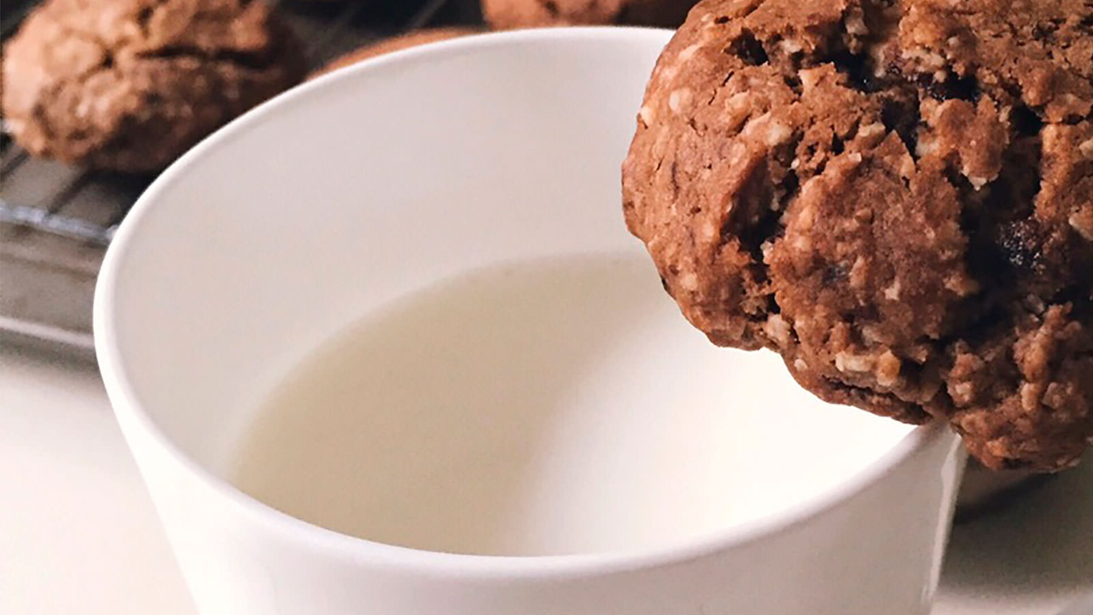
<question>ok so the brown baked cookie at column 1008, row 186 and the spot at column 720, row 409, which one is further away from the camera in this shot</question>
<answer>The spot at column 720, row 409.</answer>
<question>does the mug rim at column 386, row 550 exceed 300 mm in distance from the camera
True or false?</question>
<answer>False.</answer>
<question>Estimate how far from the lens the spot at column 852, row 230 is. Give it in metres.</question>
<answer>0.203 m.</answer>
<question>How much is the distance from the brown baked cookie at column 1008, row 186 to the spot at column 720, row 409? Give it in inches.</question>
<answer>2.1 in.</answer>
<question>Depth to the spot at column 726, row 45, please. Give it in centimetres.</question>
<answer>21.6 cm.</answer>
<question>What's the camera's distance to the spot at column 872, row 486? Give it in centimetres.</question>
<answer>19.6 cm.</answer>
